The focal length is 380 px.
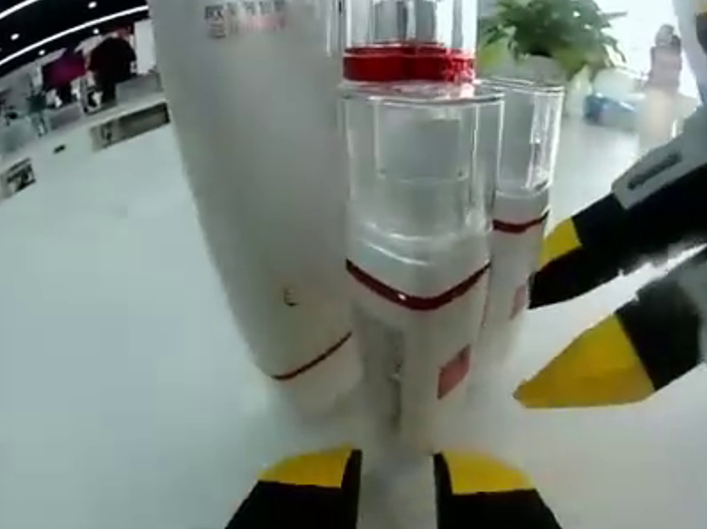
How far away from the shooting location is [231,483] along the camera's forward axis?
0.121 m

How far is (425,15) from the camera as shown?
9.8 cm

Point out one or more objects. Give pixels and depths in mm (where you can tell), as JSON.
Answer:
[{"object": "tall white REVITALIFT tube", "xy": [251, 121], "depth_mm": 82}, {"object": "white table", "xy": [64, 350]}, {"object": "potted plant", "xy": [555, 20], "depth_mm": 623}, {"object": "red collar", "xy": [413, 57], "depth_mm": 102}]

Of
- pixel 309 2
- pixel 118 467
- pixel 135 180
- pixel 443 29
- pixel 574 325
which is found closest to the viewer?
pixel 309 2

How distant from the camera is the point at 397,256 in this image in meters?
0.073

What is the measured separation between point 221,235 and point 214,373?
0.099 m

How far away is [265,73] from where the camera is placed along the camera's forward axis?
0.258 ft

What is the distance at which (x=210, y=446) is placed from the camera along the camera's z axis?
0.442ft

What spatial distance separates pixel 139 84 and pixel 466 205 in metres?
3.395

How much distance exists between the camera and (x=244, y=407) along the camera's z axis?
15.1 cm

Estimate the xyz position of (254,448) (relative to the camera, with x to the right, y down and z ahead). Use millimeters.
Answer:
(-41, 72, 134)

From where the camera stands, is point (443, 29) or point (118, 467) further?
point (118, 467)

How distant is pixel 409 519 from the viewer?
0.346ft

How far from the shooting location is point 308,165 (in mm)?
95

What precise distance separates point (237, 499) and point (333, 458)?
0.052 m

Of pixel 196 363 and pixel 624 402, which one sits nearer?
pixel 624 402

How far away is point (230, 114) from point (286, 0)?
31mm

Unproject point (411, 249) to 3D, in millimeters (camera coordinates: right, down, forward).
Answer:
(11, -3, 72)
